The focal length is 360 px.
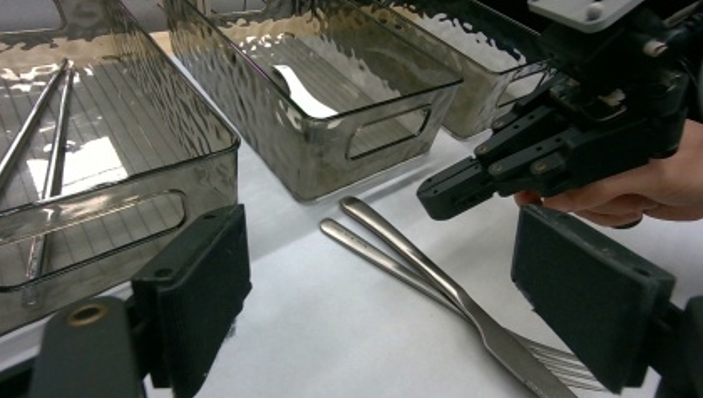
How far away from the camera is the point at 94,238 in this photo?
8.63 inches

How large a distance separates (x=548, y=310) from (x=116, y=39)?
40.4 cm

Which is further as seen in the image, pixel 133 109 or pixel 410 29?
pixel 410 29

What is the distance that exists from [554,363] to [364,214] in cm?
15.5

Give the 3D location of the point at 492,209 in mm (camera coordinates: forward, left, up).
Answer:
(311, -121, -9)

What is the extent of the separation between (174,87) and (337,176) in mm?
126

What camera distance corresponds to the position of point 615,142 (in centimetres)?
17.2

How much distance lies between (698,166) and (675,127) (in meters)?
0.035

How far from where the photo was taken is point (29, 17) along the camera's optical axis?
30.4 cm

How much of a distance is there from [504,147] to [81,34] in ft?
1.220

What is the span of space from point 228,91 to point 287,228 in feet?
0.432

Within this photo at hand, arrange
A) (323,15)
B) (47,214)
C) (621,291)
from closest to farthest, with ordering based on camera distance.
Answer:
1. (621,291)
2. (47,214)
3. (323,15)

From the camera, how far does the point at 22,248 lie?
207 mm

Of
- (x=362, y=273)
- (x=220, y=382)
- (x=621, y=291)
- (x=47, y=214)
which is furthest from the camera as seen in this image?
(x=362, y=273)

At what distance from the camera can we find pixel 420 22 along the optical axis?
534 millimetres

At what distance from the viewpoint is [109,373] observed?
0.161 ft

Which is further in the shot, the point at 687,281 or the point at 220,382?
the point at 687,281

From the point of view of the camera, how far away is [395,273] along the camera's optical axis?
242mm

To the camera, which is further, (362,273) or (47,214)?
(362,273)

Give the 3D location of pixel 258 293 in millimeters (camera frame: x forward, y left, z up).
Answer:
(217, 56, -57)

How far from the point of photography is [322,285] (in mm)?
230

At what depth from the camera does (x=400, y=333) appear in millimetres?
218

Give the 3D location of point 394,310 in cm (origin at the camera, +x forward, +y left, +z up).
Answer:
(22.8, -2.7, -7.0)
